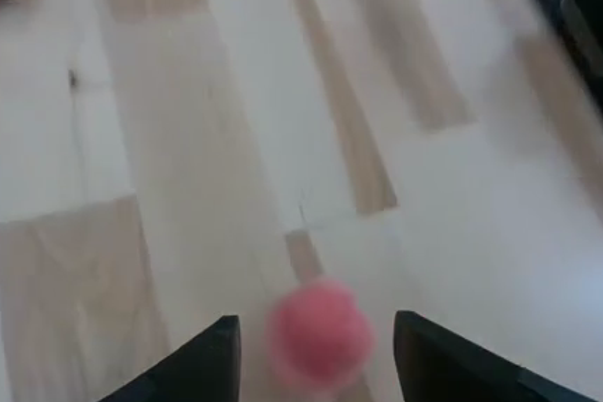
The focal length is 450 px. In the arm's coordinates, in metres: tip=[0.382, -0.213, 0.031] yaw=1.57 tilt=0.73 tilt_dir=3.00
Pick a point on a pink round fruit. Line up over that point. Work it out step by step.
Pink round fruit: pixel (320, 335)
Spot straight below the gripper: (300, 348)
Error right in the picture ≈ 0.006 m
Error up in the picture ≈ 0.003 m
Picture right, in the arm's axes = (cos(yaw), sin(yaw)) = (cos(1.57), sin(1.57)) = (0.001, 1.000)
Picture up, in the arm's axes = (-sin(yaw), cos(yaw)) = (-1.000, 0.001)
Move = error right · picture right + error up · picture up = 0.006 · (0.001, 1.000) + 0.003 · (-1.000, 0.001) = (-0.003, 0.006) m
Target = tip + move = (0.382, -0.213) + (-0.003, 0.006) = (0.379, -0.207) m
Length of the move = √((-0.003)² + 0.006²) = 0.007 m
Already lined up (within 0.02 m)? 0.007 < 0.02, so yes
